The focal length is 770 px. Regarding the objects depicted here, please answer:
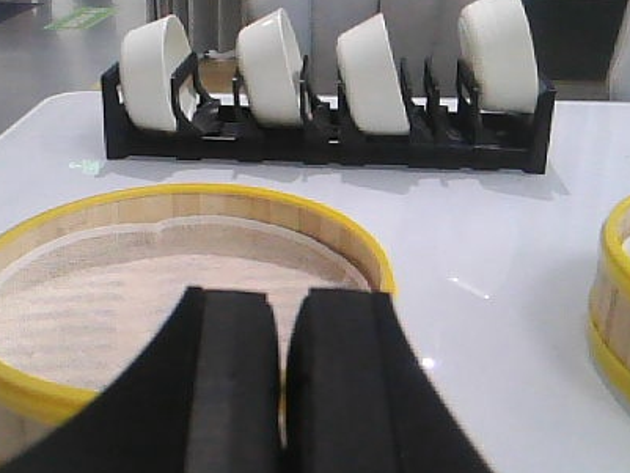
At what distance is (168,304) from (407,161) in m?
0.324

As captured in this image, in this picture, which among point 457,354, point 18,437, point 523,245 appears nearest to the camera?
point 18,437

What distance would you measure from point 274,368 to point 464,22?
0.642 metres

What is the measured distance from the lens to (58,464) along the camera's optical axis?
7.4cm

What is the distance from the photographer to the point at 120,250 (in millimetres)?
485

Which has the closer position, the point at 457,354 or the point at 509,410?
the point at 509,410

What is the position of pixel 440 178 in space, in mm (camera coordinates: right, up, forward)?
(111, 52, 684)

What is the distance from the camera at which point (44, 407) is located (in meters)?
0.310

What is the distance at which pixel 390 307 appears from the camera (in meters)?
0.114

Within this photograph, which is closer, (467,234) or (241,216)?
(241,216)

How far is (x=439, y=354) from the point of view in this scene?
45.2 centimetres

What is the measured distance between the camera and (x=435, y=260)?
21.79 inches

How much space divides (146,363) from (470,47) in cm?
63.5

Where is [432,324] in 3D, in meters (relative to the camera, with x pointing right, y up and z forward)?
(0.071, -0.053, 0.478)

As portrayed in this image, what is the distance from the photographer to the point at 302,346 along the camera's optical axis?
0.103 metres

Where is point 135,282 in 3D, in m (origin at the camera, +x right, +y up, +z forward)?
(-0.107, -0.027, 0.461)

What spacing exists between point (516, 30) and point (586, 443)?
37.9 cm

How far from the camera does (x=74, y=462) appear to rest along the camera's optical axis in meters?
0.074

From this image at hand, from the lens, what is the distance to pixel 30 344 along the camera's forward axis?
1.313ft

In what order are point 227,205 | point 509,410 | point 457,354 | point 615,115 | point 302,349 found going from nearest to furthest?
point 302,349, point 509,410, point 457,354, point 227,205, point 615,115

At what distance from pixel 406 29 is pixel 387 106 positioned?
33.57 inches

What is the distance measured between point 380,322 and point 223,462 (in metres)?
0.037

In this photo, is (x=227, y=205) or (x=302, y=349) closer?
(x=302, y=349)
